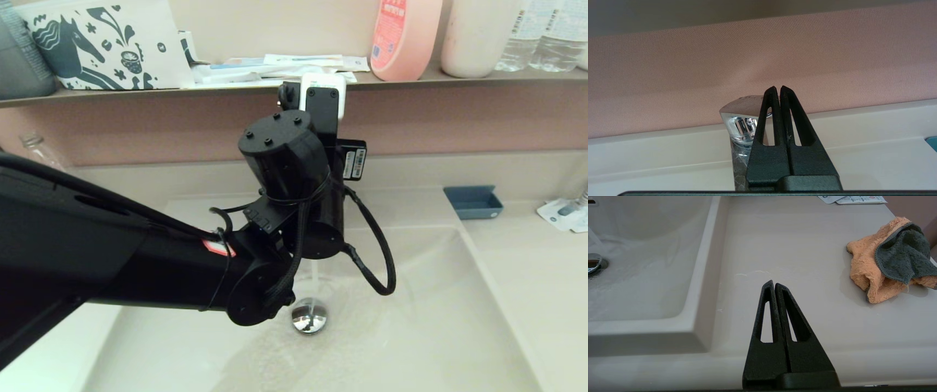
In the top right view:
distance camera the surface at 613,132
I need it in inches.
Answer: Depth: 11.7 inches.
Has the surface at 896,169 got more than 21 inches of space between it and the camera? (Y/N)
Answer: N
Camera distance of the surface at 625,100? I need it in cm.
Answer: About 26.3 centimeters from the camera.
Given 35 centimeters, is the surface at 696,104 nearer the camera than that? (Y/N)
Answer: Y
